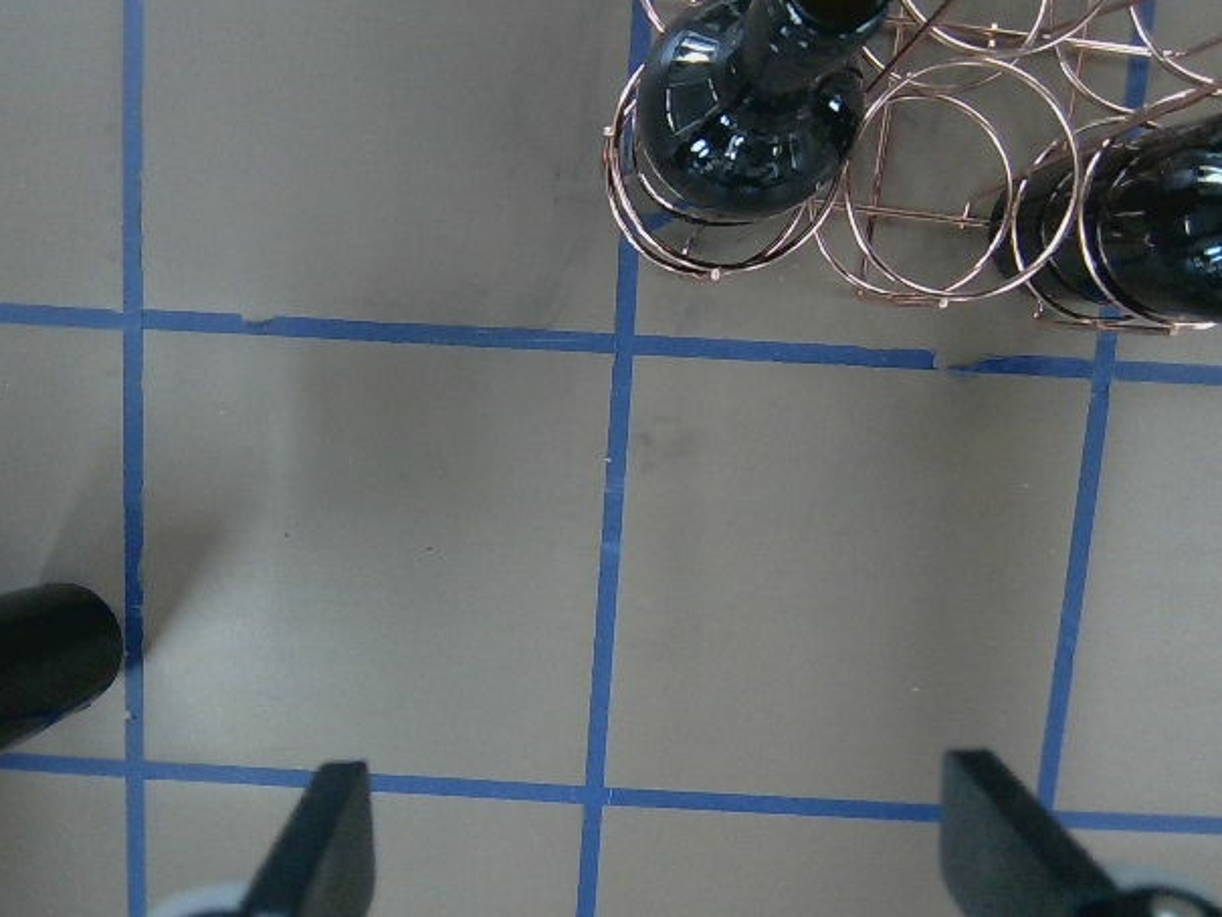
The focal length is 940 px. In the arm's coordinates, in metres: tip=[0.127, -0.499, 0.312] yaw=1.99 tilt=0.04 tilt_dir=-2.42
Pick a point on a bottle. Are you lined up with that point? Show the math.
Bottle: at (748, 114)
Going straight down, the gripper lands at: (612, 498)
Gap right in the image ≈ 0.039 m
Gap up in the image ≈ 0.138 m
Image right, in the arm's axes = (cos(yaw), sin(yaw)) = (cos(1.99), sin(1.99)) = (-0.407, 0.913)
Image up, in the arm's axes = (-sin(yaw), cos(yaw)) = (-0.913, -0.407)
Move = gap right × image right + gap up × image up = 0.039 × (-0.407, 0.913) + 0.138 × (-0.913, -0.407) = (-0.142, -0.021) m
Goal = tip + move = (0.127, -0.499) + (-0.142, -0.021) = (-0.015, -0.520) m
Length of the move = √((-0.142)² + (-0.021)²) = 0.144 m
Lined up (within 0.02 m)? 0.144 ≥ 0.02, so no
